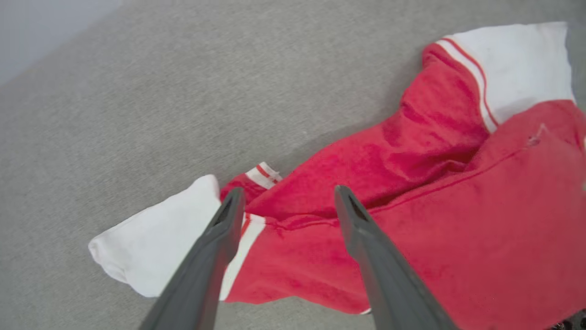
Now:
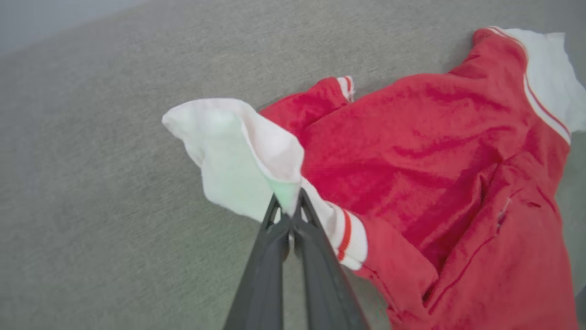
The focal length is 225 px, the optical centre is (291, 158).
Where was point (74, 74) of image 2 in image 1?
[143, 42]
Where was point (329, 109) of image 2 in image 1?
moved
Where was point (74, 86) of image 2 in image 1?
[145, 53]
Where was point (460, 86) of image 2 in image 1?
moved
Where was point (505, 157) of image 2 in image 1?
moved
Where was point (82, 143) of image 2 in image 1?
[159, 101]
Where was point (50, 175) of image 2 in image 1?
[137, 130]
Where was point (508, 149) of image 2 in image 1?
moved
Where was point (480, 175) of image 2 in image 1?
moved
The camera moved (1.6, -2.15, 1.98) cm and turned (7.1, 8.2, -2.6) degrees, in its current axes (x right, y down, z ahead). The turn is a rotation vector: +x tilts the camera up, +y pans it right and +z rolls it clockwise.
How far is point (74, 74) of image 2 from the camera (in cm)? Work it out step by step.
In image 1: (143, 42)
Lens distortion: too large to triangulate
Depth ≈ 17.7 cm
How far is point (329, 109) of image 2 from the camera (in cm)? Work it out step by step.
In image 1: it moved, so can't triangulate
Depth ≈ 17.4 cm
